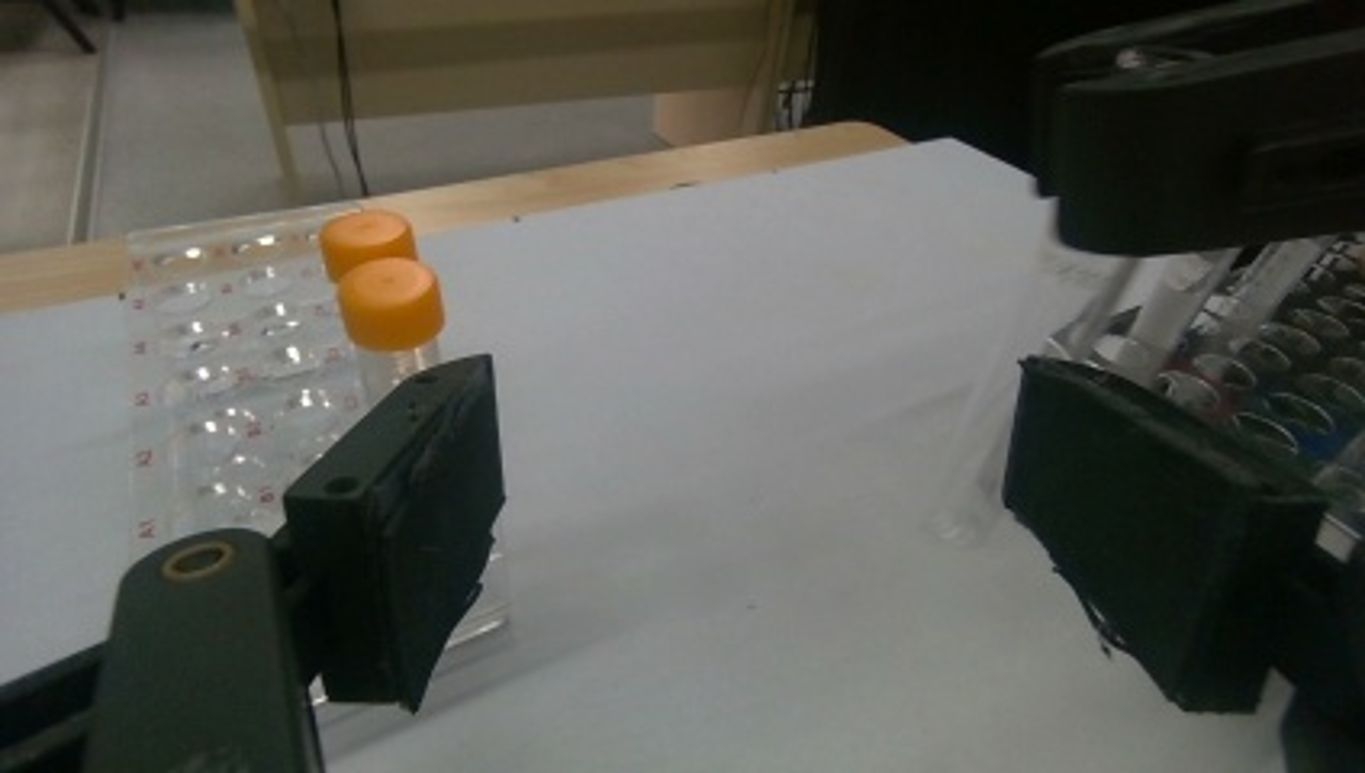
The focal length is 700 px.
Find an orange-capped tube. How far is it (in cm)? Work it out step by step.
Pixel: (362, 236)
Opposite edges: (324, 251), (409, 229)
Size in the image = sqrt((409 - 324)^2 + (251 - 229)^2) = 88 px
Real size ≈ 1.9 cm
Depth = focal length * real size / size in the image = 700 * 1.9 / 88 = 15.1 cm
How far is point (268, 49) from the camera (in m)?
1.269
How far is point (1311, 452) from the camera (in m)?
0.208
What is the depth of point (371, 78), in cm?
136.2
